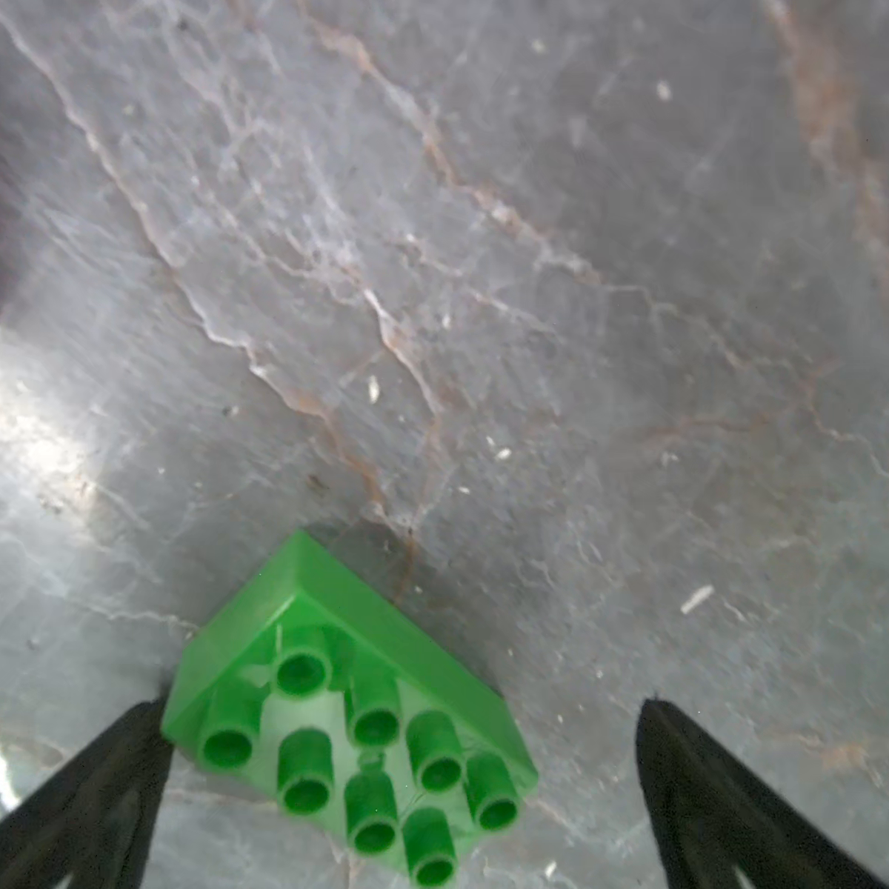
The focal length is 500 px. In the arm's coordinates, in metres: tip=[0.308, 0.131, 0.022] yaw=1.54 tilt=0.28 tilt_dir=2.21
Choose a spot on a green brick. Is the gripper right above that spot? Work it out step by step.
Green brick: at (323, 701)
Where the gripper would land: (410, 728)
Offset right in the picture ≈ -0.016 m
Offset up in the picture ≈ 0.014 m
Picture right, in the arm's axes = (cos(yaw), sin(yaw)) = (cos(1.54), sin(1.54)) = (0.031, 1.000)
Picture up, in the arm's axes = (-sin(yaw), cos(yaw)) = (-1.000, 0.031)
Move = offset right × picture right + offset up × picture up = -0.016 × (0.031, 1.000) + 0.014 × (-1.000, 0.031) = (-0.014, -0.016) m
Goal = tip + move = (0.308, 0.131) + (-0.014, -0.016) = (0.294, 0.115) m
Distance to move = √((-0.014)² + (-0.016)²) = 0.021 m
Lined up (within 0.02 m)? 0.021 ≥ 0.02, so no
